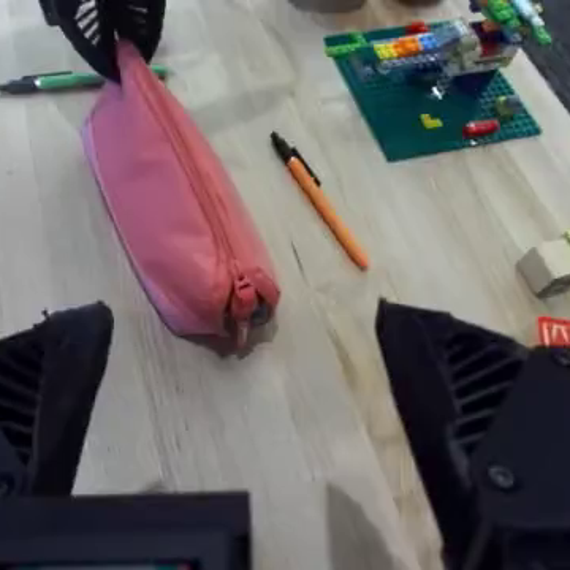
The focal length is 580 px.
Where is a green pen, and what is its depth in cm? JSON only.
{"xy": [67, 79], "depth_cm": 50.8}
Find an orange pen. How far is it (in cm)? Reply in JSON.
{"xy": [288, 155], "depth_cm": 49.0}
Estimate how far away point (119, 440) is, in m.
0.371
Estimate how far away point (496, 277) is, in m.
0.459
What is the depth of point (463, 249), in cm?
46.9
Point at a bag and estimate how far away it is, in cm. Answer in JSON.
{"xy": [182, 222], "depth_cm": 36.8}
